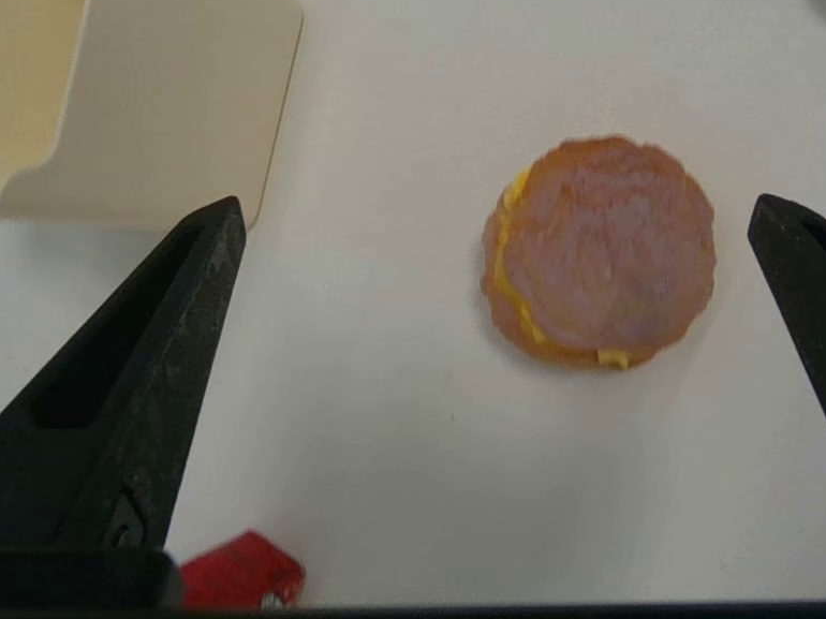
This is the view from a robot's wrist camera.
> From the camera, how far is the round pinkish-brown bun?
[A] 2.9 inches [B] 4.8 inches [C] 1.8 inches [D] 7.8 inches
D
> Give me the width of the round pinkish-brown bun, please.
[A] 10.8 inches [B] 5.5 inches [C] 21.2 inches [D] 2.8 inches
D
